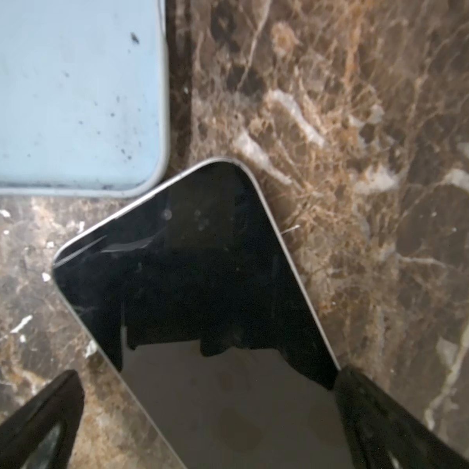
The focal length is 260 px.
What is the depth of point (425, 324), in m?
0.103
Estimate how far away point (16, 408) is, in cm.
10.6
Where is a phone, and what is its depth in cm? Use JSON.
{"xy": [179, 282], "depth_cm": 9.1}
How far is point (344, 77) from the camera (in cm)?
8.3
